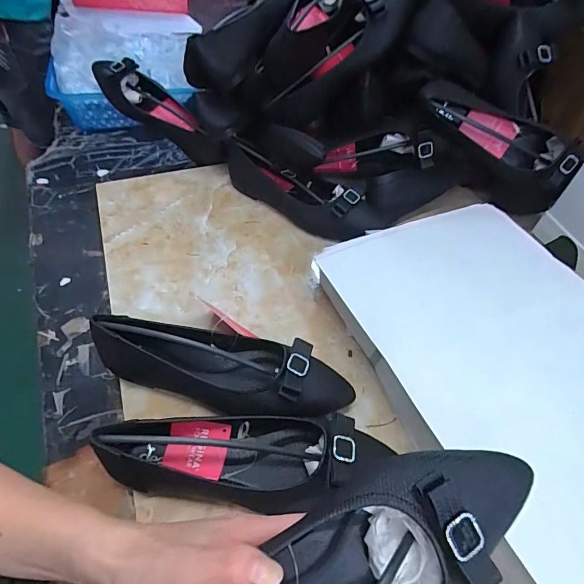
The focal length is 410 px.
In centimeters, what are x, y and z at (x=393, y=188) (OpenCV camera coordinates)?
(14.6, -14.9, 58.6)

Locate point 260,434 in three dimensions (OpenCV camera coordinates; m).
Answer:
(-0.030, 0.135, 0.386)

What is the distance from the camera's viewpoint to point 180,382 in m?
0.406

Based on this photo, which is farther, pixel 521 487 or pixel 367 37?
pixel 367 37

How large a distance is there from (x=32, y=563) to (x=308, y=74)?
622 millimetres

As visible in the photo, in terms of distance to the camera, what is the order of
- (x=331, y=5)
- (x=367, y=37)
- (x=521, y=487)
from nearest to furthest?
(x=521, y=487), (x=367, y=37), (x=331, y=5)

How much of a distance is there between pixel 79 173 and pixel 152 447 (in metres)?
0.509

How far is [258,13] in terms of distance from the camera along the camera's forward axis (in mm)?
586

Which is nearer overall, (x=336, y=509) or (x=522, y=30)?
(x=336, y=509)

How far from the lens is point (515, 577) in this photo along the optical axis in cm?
30.9

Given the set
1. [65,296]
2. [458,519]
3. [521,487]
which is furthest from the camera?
[65,296]

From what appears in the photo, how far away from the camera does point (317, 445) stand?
0.374 metres

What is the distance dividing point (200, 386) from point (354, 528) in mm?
202

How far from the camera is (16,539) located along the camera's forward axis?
9.95 inches

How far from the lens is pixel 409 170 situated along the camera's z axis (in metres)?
0.588

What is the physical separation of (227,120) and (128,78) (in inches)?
7.30

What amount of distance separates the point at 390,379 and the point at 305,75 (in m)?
0.450

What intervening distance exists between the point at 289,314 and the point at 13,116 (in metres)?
0.890

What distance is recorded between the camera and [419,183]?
600mm

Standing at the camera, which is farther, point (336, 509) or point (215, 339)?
point (215, 339)

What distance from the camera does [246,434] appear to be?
377 millimetres

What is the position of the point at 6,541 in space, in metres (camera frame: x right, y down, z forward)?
(-0.178, 0.155, 0.253)

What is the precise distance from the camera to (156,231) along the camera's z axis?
577 mm
